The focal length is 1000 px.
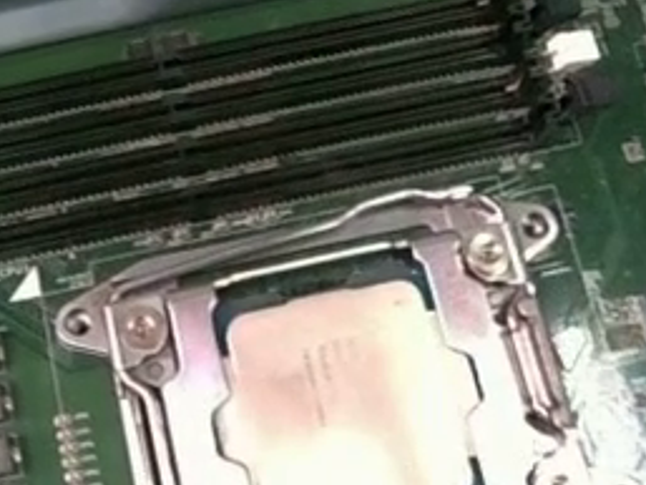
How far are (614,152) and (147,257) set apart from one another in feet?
0.33

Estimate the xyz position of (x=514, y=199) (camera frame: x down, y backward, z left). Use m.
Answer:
(-0.009, -0.211, -0.039)

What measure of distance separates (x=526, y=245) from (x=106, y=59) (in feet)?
0.32

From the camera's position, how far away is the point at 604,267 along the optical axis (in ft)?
0.68

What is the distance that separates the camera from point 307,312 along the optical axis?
0.19 meters

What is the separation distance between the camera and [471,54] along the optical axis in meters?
0.21

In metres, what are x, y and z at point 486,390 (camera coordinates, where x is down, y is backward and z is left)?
(0.028, -0.191, -0.030)

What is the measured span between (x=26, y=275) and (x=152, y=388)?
3.6cm

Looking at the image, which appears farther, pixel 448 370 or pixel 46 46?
pixel 46 46

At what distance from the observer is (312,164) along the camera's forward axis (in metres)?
0.21

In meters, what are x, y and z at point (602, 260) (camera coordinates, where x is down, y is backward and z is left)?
(0.004, -0.209, -0.056)

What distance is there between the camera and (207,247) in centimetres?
20.0

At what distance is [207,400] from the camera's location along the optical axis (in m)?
0.19

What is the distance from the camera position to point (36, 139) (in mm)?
202

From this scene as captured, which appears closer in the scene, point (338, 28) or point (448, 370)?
point (448, 370)

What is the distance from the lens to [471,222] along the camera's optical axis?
205 millimetres

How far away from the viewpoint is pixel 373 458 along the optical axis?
185 mm

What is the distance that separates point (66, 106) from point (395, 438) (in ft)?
0.31

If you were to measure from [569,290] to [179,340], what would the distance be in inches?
3.09

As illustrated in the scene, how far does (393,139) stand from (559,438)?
6.8 centimetres
